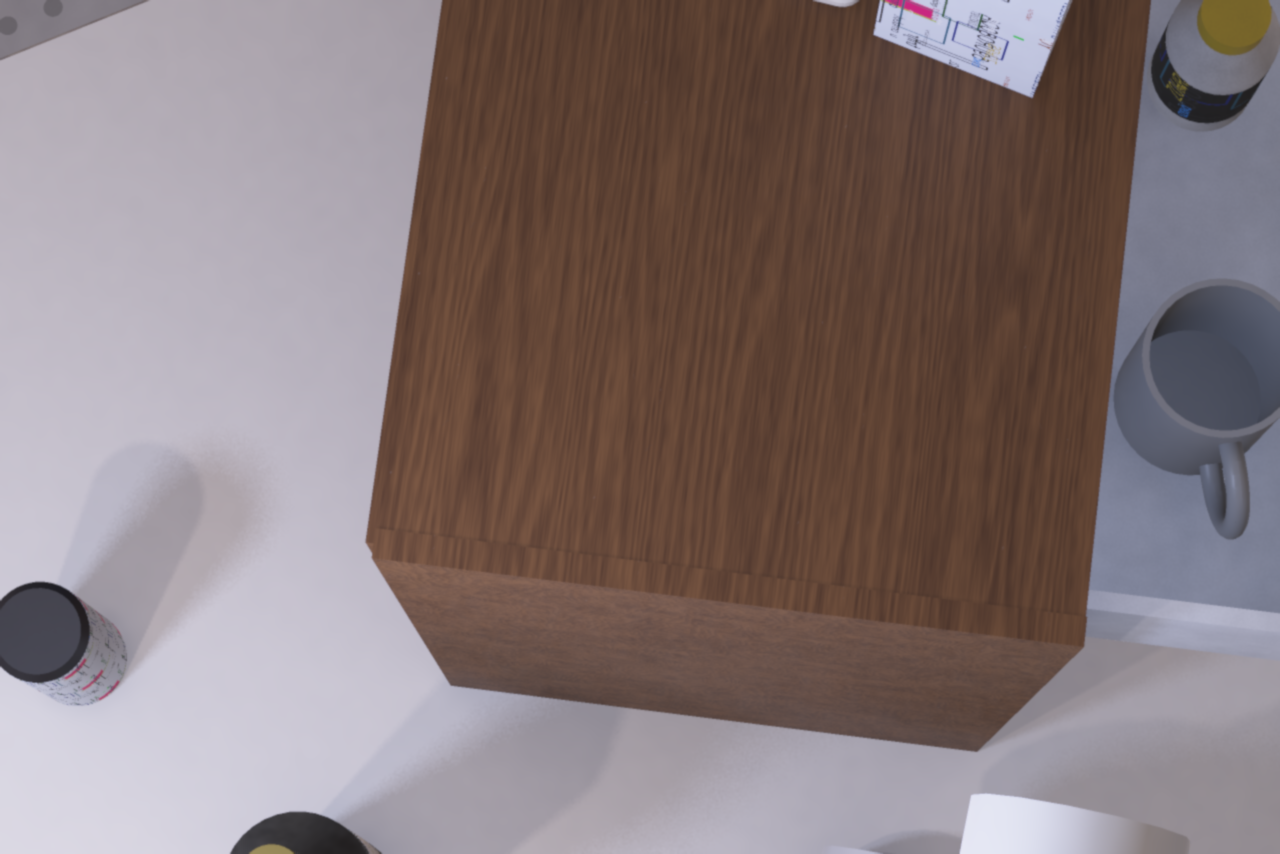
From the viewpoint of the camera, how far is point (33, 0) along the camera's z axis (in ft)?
8.868

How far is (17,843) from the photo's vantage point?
194.5 centimetres

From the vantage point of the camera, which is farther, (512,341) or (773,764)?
(773,764)

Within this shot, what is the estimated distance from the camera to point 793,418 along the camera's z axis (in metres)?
1.457

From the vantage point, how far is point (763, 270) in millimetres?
1468

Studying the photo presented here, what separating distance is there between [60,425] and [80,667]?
0.193 meters

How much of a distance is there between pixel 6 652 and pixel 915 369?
59.2cm

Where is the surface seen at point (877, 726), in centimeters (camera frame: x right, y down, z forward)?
(12.6, 15.9, 187.7)

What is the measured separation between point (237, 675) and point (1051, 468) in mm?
653

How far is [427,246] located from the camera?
1.471 metres

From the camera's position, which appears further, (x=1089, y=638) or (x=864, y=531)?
(x=1089, y=638)

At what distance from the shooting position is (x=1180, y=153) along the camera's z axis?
1.601 metres

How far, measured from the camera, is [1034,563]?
56.91 inches

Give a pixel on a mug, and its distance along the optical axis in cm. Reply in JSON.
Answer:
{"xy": [1208, 387], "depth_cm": 157.8}

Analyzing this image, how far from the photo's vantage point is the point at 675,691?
1.830 meters

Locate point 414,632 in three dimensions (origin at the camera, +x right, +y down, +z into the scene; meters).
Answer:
(-0.125, 0.114, 1.964)

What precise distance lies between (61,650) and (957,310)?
58.8 cm

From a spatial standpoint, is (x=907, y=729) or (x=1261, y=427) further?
(x=907, y=729)
